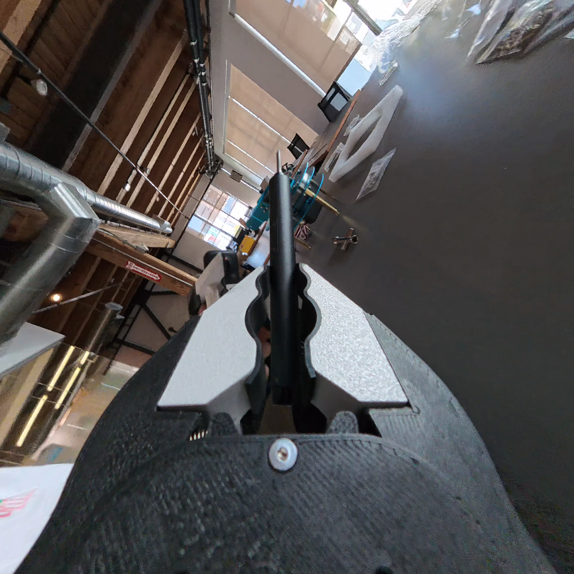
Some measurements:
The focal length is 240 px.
point (335, 200) depth from viewpoint = 1.3 ft
point (39, 358) depth value = 10.2 ft
depth reading for point (71, 426) = 7.7 ft
point (39, 358) distance from point (83, 14) = 12.9 ft
point (83, 14) z-depth = 8.1 ft
sensor-to-point (459, 391) distance = 0.4 ft
